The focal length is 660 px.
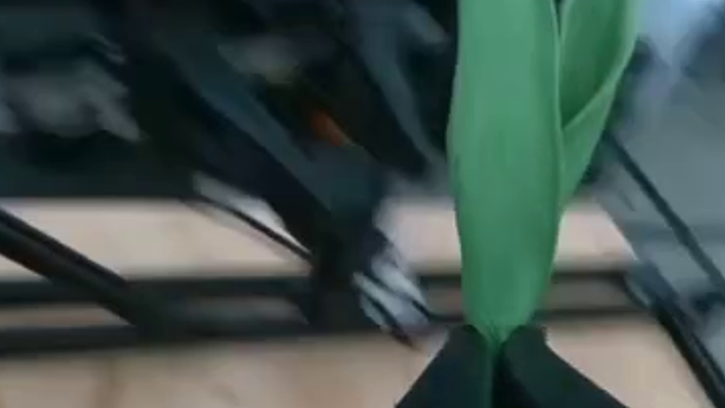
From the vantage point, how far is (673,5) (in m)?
2.476

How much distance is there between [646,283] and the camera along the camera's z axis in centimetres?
69.1

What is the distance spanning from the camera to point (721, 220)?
91.82 inches

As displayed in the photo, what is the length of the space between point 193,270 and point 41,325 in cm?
12.8

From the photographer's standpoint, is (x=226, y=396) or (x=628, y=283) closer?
(x=226, y=396)

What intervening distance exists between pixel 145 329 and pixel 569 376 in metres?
0.530

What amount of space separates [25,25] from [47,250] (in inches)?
12.12

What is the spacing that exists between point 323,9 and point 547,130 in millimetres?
169

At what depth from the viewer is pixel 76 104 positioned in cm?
22.9

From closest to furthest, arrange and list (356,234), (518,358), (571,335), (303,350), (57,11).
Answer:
(518,358)
(57,11)
(356,234)
(303,350)
(571,335)

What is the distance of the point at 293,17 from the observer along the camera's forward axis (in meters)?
0.255

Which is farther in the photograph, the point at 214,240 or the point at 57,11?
the point at 214,240

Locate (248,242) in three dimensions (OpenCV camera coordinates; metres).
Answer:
(-0.111, 0.040, 0.671)

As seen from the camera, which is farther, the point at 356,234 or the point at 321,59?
the point at 356,234

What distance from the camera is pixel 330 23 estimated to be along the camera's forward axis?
10.26 inches

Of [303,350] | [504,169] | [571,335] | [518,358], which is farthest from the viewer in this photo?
[571,335]

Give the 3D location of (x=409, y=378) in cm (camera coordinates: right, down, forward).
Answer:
(4.3, 15.6, 57.8)

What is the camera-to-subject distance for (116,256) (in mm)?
632

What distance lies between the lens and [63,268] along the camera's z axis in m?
0.493

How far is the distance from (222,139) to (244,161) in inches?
0.41

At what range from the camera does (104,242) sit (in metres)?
0.644

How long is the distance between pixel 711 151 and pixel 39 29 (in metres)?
3.002

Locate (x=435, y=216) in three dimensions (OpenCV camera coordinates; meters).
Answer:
(0.084, 0.014, 0.742)
